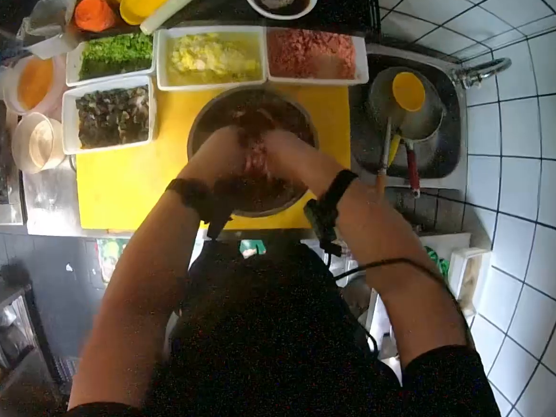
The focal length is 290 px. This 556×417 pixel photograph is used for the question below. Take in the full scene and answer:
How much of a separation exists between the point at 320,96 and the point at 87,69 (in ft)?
1.596

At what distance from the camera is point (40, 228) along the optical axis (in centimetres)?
54.9

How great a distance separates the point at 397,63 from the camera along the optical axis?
689 millimetres

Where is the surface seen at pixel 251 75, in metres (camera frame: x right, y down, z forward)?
(-0.044, -0.251, 0.510)

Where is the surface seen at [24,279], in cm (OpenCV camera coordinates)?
(-141.1, 41.9, 115.4)

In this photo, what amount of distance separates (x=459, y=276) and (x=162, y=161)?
0.761 m

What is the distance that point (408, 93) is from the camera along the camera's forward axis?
2.265ft

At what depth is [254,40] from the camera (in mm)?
491

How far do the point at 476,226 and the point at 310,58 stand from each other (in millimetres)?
661

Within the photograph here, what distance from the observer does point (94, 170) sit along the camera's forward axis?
500mm

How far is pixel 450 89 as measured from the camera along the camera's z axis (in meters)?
0.695

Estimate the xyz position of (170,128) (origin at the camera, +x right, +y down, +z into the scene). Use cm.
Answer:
(-20.9, -16.0, 53.7)

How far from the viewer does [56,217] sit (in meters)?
0.553

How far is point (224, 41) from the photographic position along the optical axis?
0.489 meters

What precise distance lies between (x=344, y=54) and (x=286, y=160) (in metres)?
0.296

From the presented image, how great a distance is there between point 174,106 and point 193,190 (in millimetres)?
239

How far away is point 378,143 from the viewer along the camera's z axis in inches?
26.58
